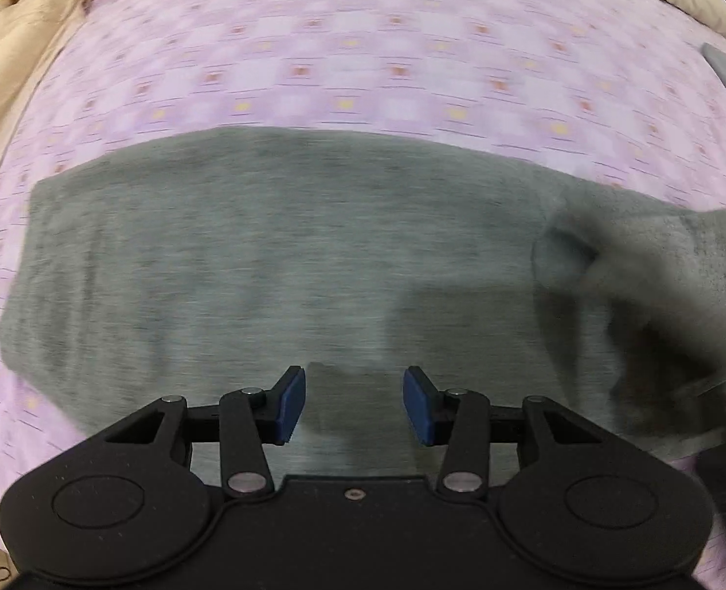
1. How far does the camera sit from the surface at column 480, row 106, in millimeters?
I'd estimate 226 millimeters.
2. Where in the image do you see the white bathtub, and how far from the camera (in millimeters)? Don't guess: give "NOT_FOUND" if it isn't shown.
NOT_FOUND
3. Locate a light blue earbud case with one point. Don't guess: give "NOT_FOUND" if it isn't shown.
NOT_FOUND
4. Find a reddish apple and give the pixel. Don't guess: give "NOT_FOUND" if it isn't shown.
NOT_FOUND
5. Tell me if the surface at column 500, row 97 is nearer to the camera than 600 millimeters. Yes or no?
Yes.
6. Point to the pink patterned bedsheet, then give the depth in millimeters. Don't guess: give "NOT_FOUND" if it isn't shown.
column 353, row 59, 247 millimeters
